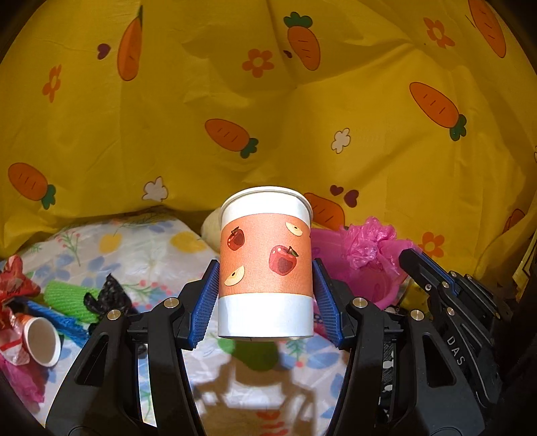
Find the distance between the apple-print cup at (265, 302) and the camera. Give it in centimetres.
8.7 centimetres.
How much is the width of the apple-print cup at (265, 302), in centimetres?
5.0 centimetres.
